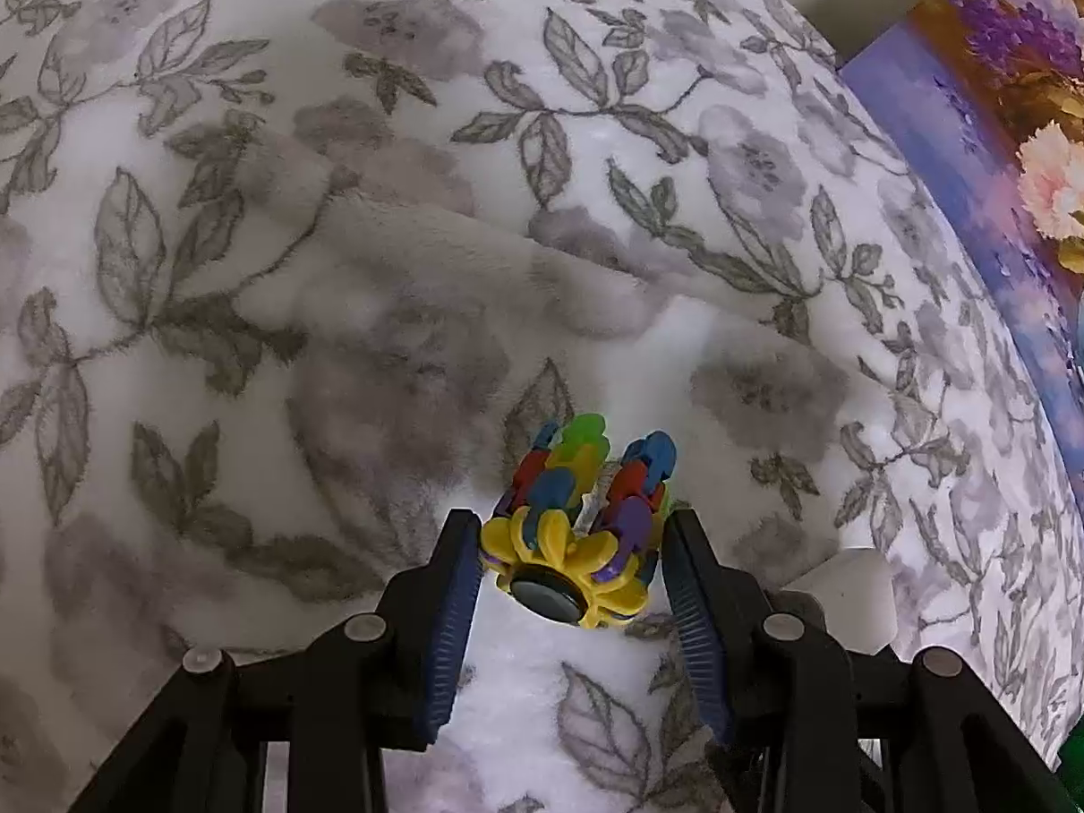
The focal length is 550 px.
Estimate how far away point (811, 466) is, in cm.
20.0
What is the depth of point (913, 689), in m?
0.061
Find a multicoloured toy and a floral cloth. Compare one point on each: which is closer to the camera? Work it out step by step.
Multicoloured toy: pixel (592, 579), depth: about 10.3 cm
Floral cloth: pixel (328, 142), depth: about 15.4 cm
Comparison: 10.3 < 15.4
Answer: multicoloured toy
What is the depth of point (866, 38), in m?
0.317
